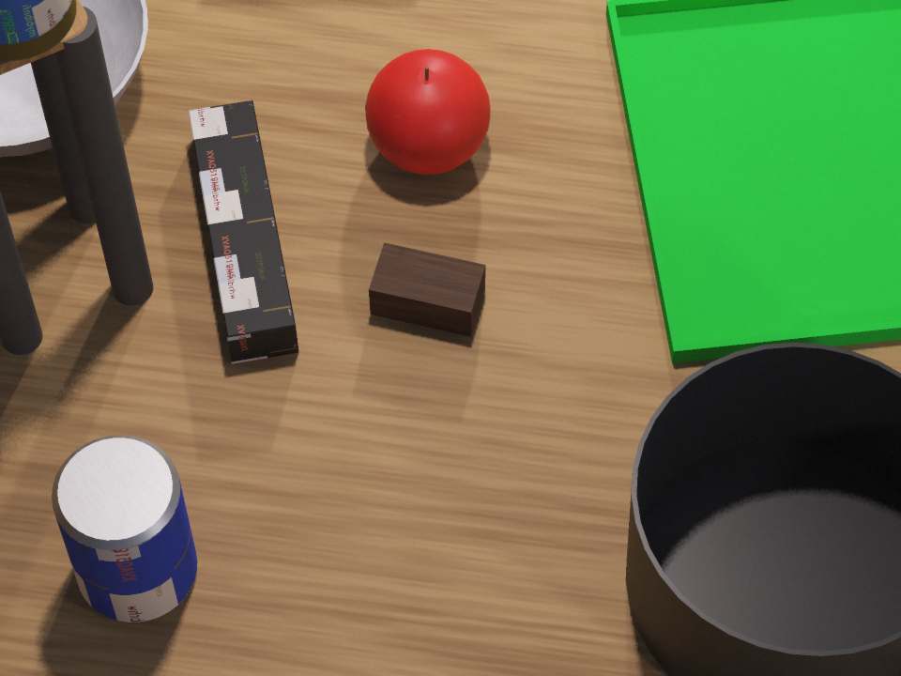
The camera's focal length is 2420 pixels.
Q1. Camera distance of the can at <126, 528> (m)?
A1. 1.38 m

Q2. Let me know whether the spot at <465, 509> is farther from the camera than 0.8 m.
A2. Yes

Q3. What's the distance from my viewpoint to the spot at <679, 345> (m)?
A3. 1.55 m

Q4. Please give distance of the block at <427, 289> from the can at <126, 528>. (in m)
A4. 0.28 m

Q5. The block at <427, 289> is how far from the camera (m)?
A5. 1.55 m

